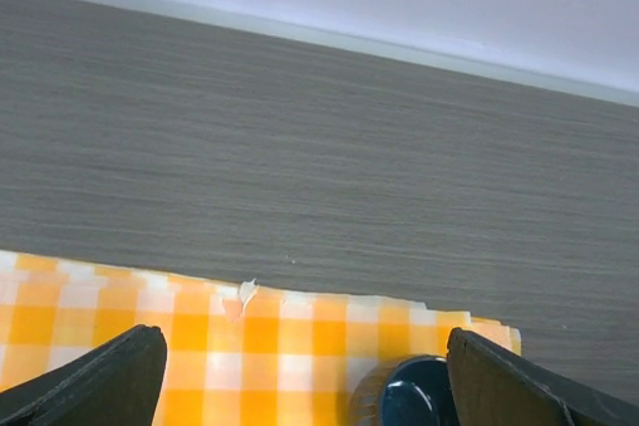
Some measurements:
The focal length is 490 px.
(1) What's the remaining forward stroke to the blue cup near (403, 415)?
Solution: Approx. 2.7 inches
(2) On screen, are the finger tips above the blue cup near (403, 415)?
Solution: Yes
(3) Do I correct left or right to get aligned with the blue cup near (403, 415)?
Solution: Right
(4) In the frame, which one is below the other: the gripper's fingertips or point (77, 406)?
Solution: Point (77, 406)
